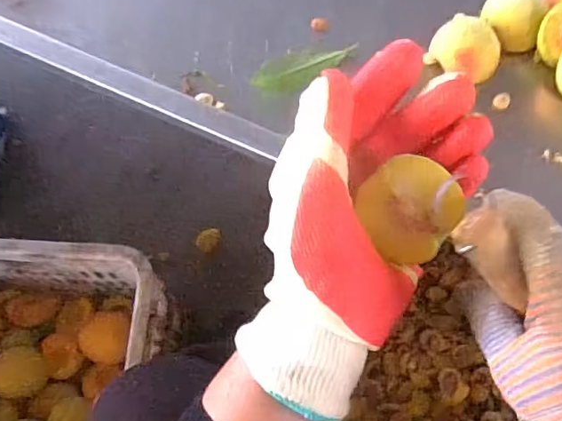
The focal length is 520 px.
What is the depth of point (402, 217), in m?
0.29
